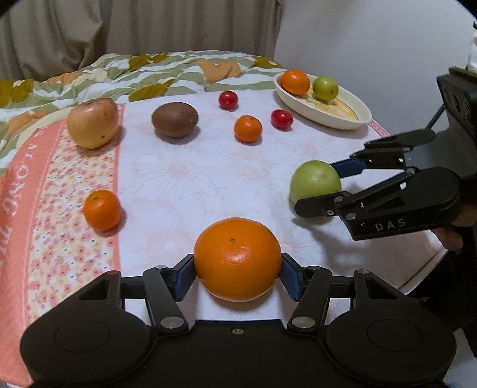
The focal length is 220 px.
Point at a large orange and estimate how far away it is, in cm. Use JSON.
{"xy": [237, 253], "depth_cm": 12.4}
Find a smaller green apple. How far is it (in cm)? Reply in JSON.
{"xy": [325, 87], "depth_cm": 36.4}
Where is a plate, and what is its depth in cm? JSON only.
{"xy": [298, 104], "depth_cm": 31.3}
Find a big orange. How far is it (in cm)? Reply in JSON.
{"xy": [294, 81], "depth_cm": 35.9}
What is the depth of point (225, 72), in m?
0.840
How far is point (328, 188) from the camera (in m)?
0.185
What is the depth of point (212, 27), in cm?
107.8
